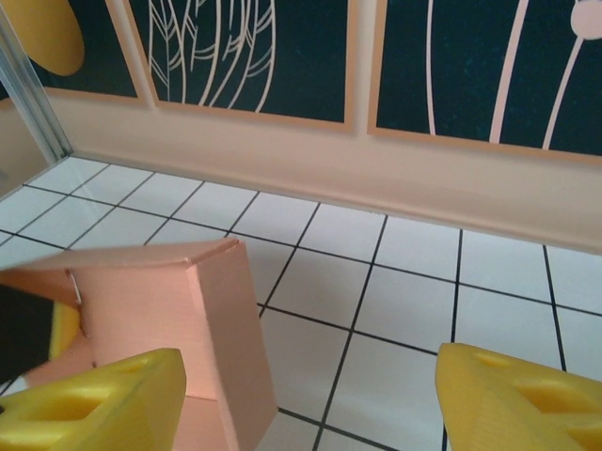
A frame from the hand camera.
Up or down, and how much, to bring the fingers in line with the dark grid near (323, 425) in the wrist camera picture? No need to be exact. Estimate: 22 centimeters down.
How far apart sideways are the gripper tips and the paper box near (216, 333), and in what direction? No need to be exact. Maybe 4 centimeters to the left.
i need the depth for the dark grid near (323, 425)
No need to be exact. About 32 centimeters from the camera.
Whether the dark grid near (323, 425) is to the gripper's right. Write 1 for yes and 0 for no. 1
depth of the paper box
No need to be exact. About 17 centimeters.
